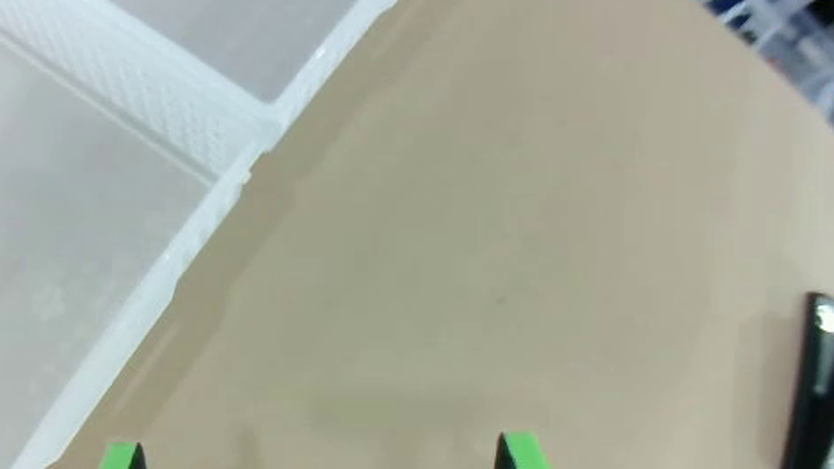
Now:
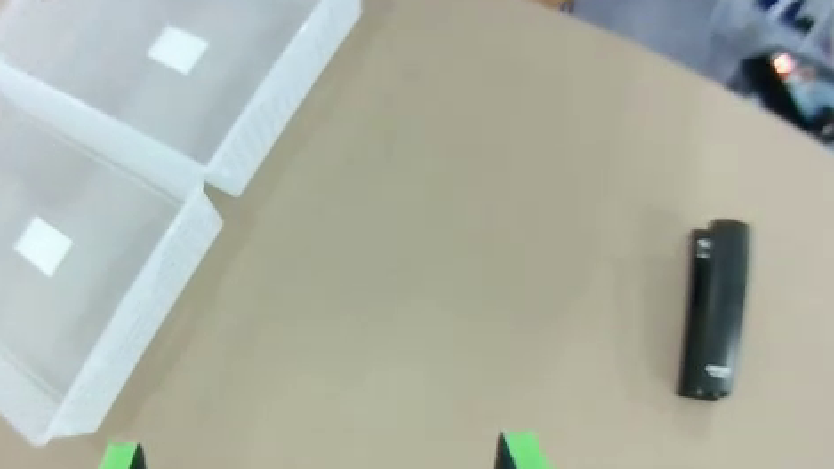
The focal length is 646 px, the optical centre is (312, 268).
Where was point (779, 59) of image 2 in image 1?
hidden
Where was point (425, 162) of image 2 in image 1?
[544, 154]
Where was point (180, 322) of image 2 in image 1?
[161, 350]
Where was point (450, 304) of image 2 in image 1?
[567, 360]
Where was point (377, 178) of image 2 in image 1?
[480, 164]
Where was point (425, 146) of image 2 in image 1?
[544, 131]
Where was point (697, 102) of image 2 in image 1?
[813, 144]
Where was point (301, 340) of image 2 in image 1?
[360, 396]
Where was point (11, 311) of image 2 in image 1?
out of view
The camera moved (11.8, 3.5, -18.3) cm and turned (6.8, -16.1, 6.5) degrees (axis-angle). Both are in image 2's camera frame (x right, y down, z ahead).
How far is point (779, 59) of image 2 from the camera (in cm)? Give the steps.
Same point in image 1: hidden, so can't triangulate
Estimated depth ≈ 88.4 cm
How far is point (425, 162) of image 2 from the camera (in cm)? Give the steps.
Same point in image 1: (544, 154)
Lens distortion: too large to triangulate
Estimated depth ≈ 46.5 cm
